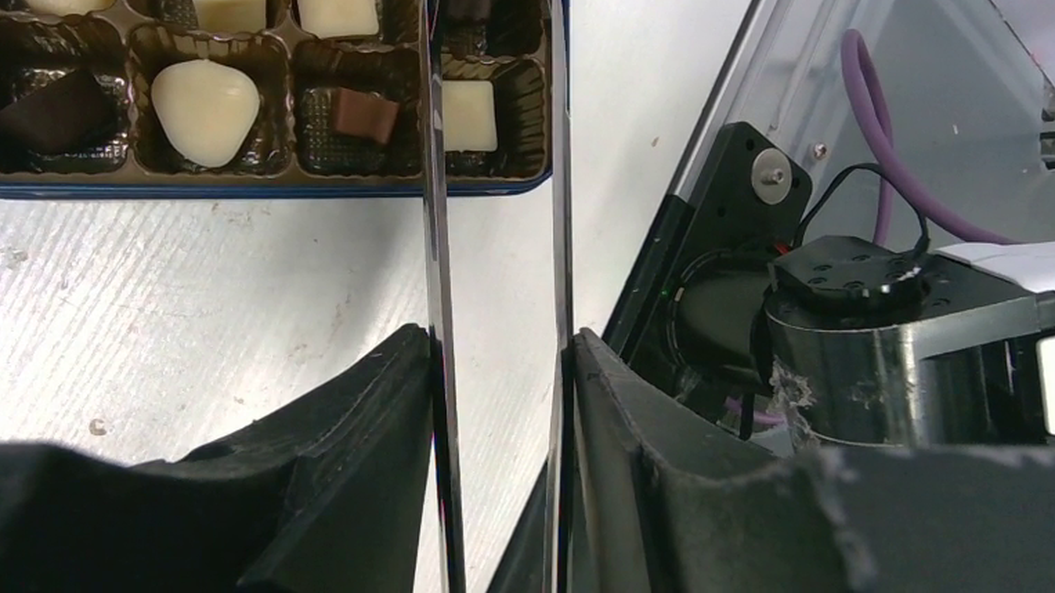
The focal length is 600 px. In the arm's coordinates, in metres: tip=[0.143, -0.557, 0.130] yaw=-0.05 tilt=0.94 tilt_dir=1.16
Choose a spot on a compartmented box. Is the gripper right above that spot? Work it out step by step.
Compartmented box: at (11, 50)
Going straight down, the gripper lands at: (392, 300)
Offset right in the image ≈ -0.118 m
Offset up in the image ≈ 0.078 m
Image right, in the arm's axes = (cos(yaw), sin(yaw)) = (cos(-0.05), sin(-0.05)) = (0.999, -0.050)
Image up, in the arm's axes = (-sin(yaw), cos(yaw)) = (0.050, 0.999)
Move = offset right · image right + offset up · image up = -0.118 · (0.999, -0.050) + 0.078 · (0.050, 0.999) = (-0.114, 0.084) m
Goal = tip + move = (0.143, -0.557) + (-0.114, 0.084) = (0.029, -0.473) m
Distance to move = √((-0.114)² + 0.084²) = 0.142 m
Lined up (within 0.02 m)? 0.142 ≥ 0.02, so no
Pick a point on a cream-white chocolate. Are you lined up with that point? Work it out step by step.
Cream-white chocolate: at (206, 101)
Going straight down, the gripper lands at: (392, 300)
Offset right in the image ≈ -0.068 m
Offset up in the image ≈ 0.070 m
Image right, in the arm's axes = (cos(yaw), sin(yaw)) = (cos(-0.05), sin(-0.05)) = (0.999, -0.050)
Image up, in the arm's axes = (-sin(yaw), cos(yaw)) = (0.050, 0.999)
Move = offset right · image right + offset up · image up = -0.068 · (0.999, -0.050) + 0.070 · (0.050, 0.999) = (-0.064, 0.073) m
Goal = tip + move = (0.143, -0.557) + (-0.064, 0.073) = (0.079, -0.484) m
Distance to move = √((-0.064)² + 0.073²) = 0.097 m
Lined up (within 0.02 m)? 0.097 ≥ 0.02, so no
